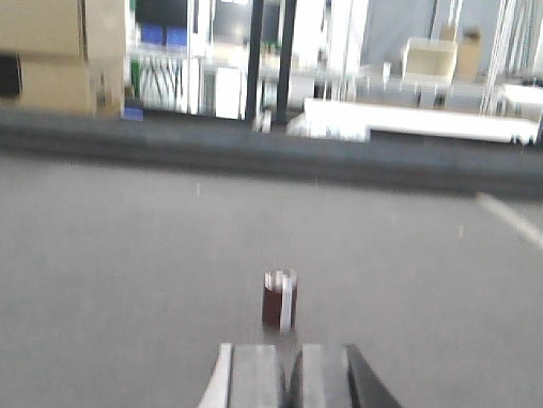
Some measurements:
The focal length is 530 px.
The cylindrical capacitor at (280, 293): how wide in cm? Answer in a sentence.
The real width of the cylindrical capacitor at (280, 293) is roughly 2.8 centimeters.
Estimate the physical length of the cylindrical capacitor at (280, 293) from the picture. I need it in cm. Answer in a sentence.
The longest visible dimension of the cylindrical capacitor at (280, 293) is 5.1 centimeters.
